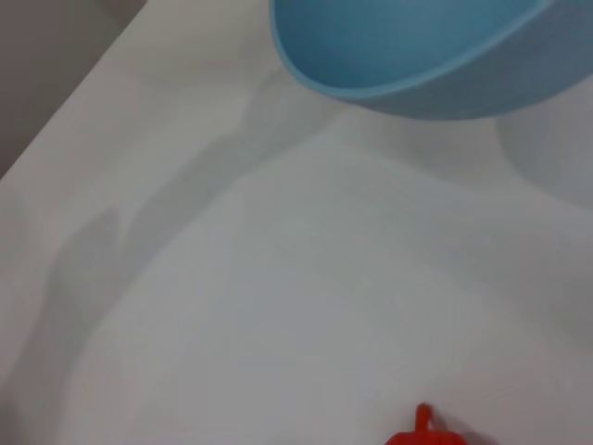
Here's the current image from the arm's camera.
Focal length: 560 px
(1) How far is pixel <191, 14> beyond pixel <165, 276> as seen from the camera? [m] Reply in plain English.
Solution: Pixel <191, 14> sits 0.188 metres further back.
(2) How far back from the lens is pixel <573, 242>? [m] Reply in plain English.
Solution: 0.262 metres, roughly.
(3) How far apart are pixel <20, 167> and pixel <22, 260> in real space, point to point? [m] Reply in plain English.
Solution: The distance is about 0.162 metres.
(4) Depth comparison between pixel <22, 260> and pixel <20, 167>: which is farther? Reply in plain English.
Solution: Pixel <20, 167> sits farther back.
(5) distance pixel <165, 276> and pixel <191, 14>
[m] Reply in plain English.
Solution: roughly 0.323 metres
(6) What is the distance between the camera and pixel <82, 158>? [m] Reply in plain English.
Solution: 0.581 metres or so.
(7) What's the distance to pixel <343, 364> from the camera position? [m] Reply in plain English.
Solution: It's 0.300 metres away.
